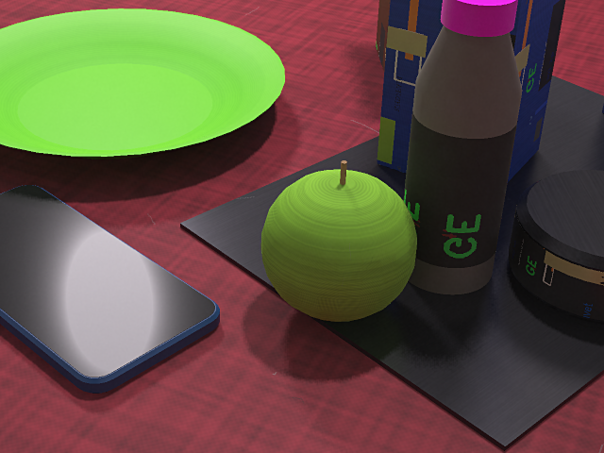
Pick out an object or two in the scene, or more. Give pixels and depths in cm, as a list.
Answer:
- phone (90, 294): 44.7 cm

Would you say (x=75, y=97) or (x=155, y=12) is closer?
(x=75, y=97)

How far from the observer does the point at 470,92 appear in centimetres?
41.2

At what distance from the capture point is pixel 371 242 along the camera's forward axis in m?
0.41

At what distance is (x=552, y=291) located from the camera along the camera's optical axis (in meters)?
0.45

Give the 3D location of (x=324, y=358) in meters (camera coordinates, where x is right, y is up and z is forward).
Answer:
(0.009, -0.056, 0.429)

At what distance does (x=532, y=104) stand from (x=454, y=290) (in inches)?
5.28

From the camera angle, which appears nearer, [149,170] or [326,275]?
[326,275]

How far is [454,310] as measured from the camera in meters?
0.46

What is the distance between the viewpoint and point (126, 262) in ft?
1.54

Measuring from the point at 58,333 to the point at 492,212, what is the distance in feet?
0.64

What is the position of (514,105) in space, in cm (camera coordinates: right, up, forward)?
(8.8, 5.0, 42.2)

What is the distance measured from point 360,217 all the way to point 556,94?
0.929 ft

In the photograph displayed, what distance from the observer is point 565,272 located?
0.44 m

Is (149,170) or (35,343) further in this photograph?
(149,170)

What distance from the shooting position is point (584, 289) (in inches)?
17.30

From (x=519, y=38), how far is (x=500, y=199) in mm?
90

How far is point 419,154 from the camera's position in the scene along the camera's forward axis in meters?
0.44
